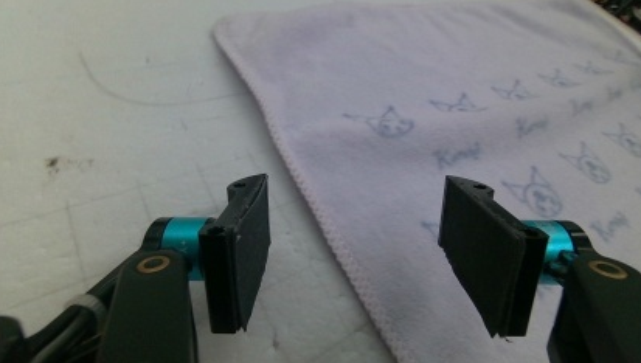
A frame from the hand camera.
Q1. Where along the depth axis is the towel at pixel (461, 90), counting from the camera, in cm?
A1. Approximately 19.3 cm.

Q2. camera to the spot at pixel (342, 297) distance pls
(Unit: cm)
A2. Approximately 10.7 cm.

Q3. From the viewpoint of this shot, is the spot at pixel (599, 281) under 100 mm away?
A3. Yep.

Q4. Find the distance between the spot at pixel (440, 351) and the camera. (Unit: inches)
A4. Approximately 4.1 in.

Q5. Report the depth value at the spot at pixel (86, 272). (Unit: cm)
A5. Approximately 9.2 cm.

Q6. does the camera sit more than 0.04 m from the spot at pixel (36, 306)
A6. Yep.

